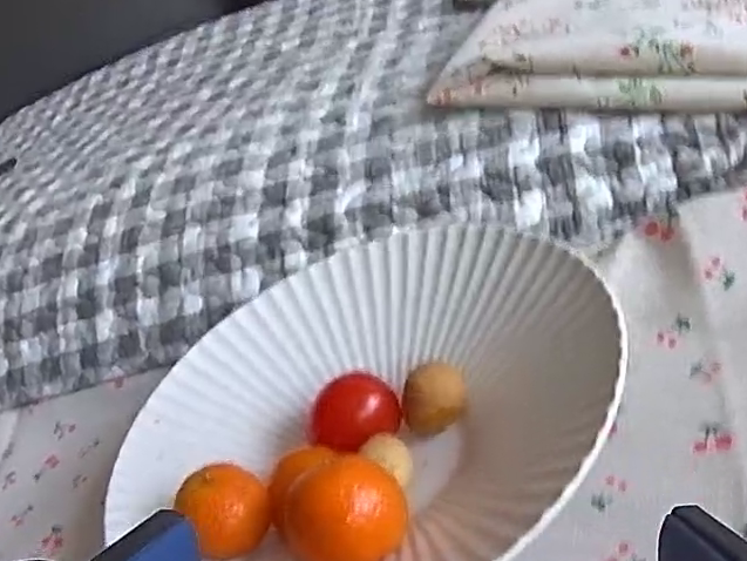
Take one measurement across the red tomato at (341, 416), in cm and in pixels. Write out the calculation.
Real size ≈ 3.9 cm
Opposite edges: (305, 434), (393, 392)
Apparent size = √((393 - 305)² + (434 - 392)²) = 98 px
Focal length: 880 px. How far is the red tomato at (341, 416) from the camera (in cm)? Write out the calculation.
Depth = focal length × real size / apparent size = 880 × 3.9 / 98 = 35.0 cm
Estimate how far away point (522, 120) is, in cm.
43.7
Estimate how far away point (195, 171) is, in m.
0.514
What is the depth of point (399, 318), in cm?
39.2
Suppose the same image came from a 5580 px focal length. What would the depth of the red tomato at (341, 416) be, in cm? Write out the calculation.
Depth = focal length × real size / apparent size = 5580 × 3.9 / 98 = 222.1 cm
